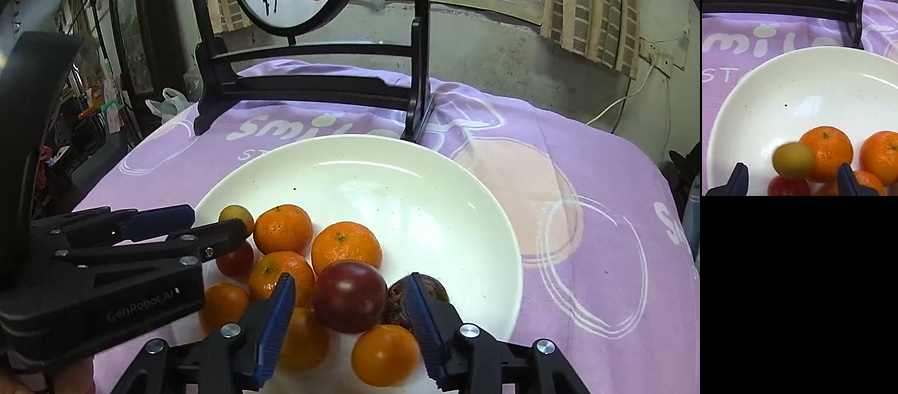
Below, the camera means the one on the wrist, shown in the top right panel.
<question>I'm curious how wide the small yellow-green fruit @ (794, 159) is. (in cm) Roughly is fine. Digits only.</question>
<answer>3</answer>
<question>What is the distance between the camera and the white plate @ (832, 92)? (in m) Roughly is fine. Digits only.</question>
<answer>0.23</answer>
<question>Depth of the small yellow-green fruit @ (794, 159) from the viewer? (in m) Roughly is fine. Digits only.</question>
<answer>0.13</answer>
